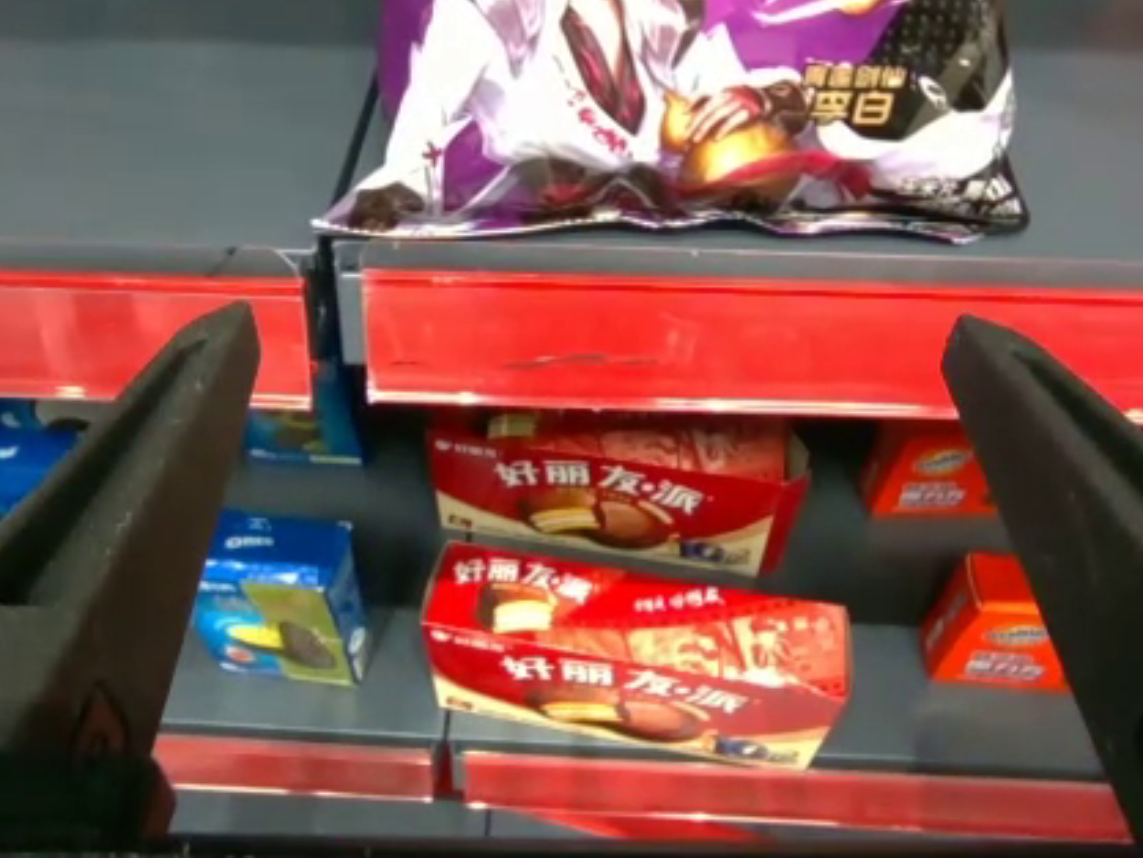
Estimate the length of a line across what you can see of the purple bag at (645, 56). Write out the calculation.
True span ~ 15.4 cm
Edges: (382, 56), (1004, 56)
Span in pixels = 1004 - 382 = 622 px
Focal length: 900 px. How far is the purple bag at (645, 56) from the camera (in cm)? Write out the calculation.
Depth = focal length * true span / span in pixels = 900 * 15.4 / 622 = 22.3 cm
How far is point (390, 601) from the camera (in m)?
0.595
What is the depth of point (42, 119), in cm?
29.6
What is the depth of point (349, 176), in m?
0.272
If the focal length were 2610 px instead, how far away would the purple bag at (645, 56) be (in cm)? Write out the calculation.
Depth = focal length * true span / span in pixels = 2610 * 15.4 / 622 = 64.6 cm
